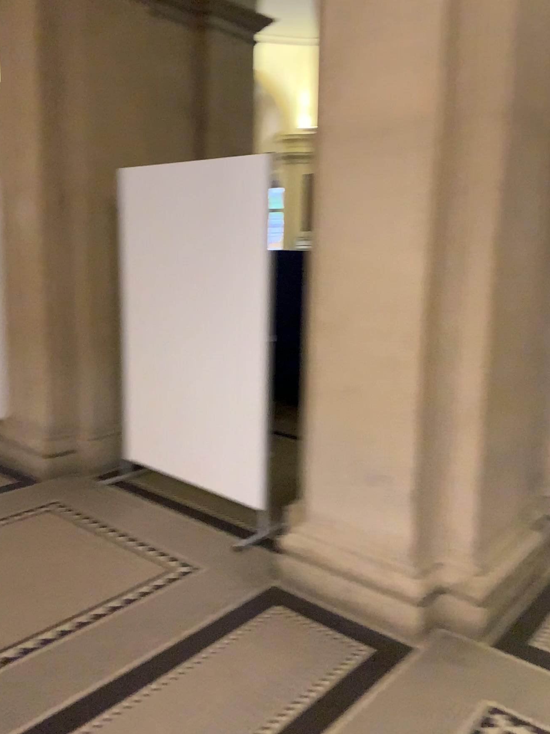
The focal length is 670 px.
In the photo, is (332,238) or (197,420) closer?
(332,238)

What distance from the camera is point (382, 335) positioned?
8.65 feet

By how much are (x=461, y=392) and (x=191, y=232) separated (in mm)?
1738

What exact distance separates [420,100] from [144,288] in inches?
81.1

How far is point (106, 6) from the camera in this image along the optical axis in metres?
3.99

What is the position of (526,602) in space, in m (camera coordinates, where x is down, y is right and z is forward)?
(0.99, 1.06, 2.83)

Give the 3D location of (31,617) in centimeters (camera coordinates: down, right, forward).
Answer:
(100, -97, 268)

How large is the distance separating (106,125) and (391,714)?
141 inches

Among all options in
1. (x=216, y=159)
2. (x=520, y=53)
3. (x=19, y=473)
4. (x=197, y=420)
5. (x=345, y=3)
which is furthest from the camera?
(x=19, y=473)

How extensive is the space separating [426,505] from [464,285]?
2.96 feet

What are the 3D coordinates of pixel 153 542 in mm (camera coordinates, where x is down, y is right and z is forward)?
(884, -611, 3372)

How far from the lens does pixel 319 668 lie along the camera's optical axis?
2.40 m

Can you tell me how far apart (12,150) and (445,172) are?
115 inches

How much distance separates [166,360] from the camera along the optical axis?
387 centimetres

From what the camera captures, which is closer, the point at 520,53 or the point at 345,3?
the point at 520,53

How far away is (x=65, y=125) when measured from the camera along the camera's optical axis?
405cm

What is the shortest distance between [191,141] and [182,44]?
0.64m

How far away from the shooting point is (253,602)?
286cm

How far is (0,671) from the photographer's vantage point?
236 cm

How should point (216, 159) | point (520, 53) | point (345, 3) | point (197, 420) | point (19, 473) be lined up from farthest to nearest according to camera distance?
point (19, 473) → point (197, 420) → point (216, 159) → point (345, 3) → point (520, 53)

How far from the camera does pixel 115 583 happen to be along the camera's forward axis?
2.96 meters

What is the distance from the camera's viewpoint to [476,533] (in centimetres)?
269
